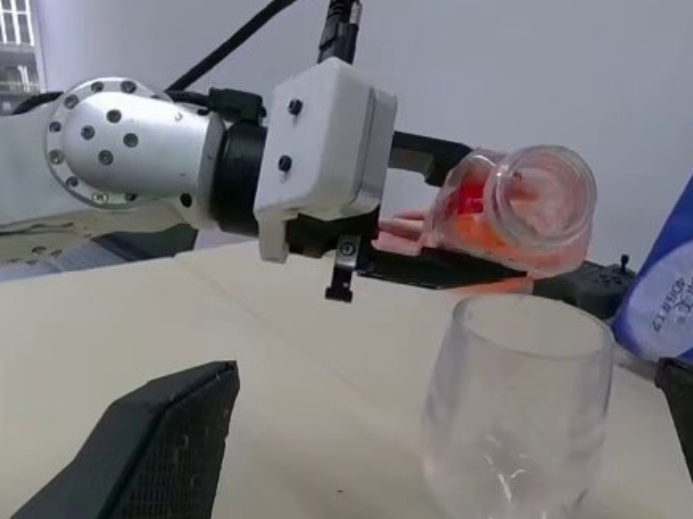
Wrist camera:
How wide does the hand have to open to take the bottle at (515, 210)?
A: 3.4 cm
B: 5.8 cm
B
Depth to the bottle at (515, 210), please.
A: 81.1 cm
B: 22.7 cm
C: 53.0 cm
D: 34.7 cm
B
